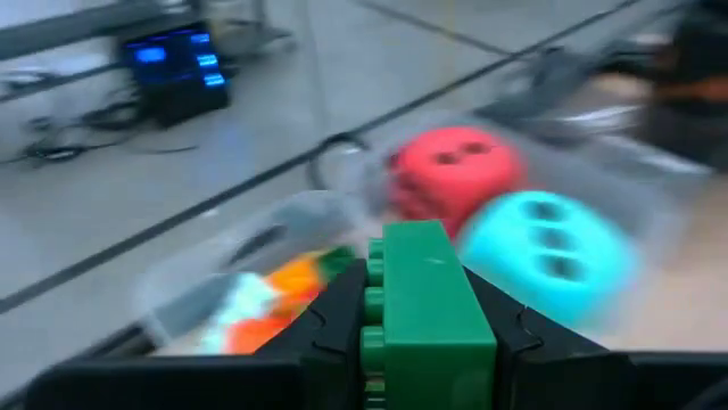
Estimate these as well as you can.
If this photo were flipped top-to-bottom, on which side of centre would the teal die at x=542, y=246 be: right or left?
Right
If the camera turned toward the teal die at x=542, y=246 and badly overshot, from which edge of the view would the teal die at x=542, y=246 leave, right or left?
Left
